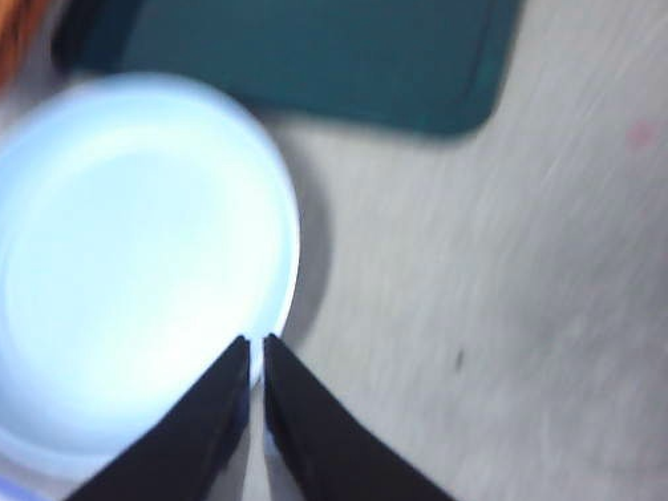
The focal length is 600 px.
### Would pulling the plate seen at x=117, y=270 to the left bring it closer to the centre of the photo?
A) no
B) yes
A)

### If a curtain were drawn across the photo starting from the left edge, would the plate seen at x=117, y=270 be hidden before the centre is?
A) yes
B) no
A)

